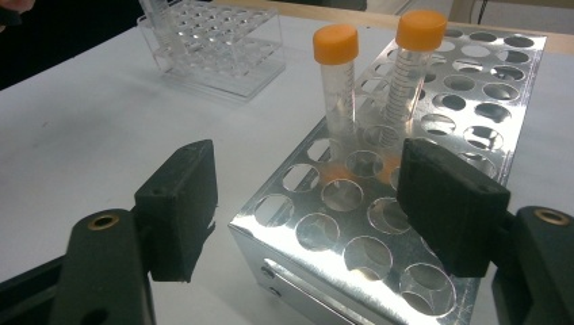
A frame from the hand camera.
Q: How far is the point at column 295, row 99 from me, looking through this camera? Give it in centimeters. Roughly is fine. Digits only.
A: 33
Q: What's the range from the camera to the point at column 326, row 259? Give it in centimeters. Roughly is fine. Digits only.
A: 12
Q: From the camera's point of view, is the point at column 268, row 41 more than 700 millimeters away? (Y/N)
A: N.
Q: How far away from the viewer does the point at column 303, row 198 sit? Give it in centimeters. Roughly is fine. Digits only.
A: 14
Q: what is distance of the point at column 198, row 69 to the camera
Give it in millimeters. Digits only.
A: 351
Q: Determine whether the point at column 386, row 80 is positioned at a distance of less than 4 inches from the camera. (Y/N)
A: N.
